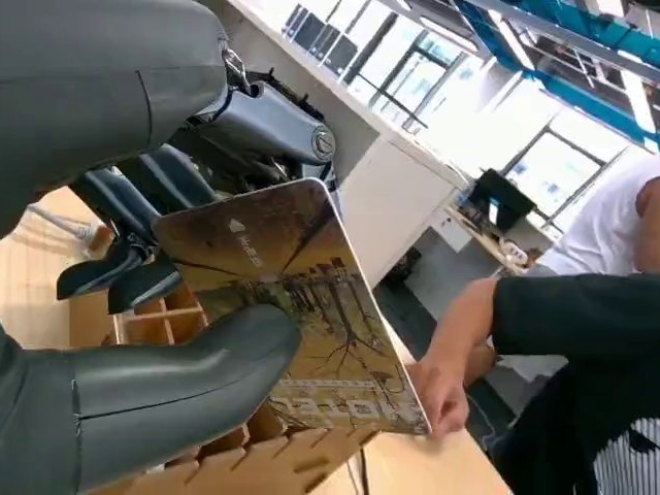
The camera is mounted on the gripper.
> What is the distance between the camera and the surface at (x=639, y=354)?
The surface at (x=639, y=354) sits about 61.6 centimetres away.
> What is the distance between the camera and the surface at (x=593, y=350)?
The surface at (x=593, y=350) sits about 63.1 centimetres away.
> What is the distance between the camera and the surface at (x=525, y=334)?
The surface at (x=525, y=334) sits about 64.6 centimetres away.
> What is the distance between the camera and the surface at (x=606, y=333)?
The surface at (x=606, y=333) sits about 62.0 centimetres away.
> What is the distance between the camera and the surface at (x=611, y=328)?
The surface at (x=611, y=328) sits about 61.8 centimetres away.
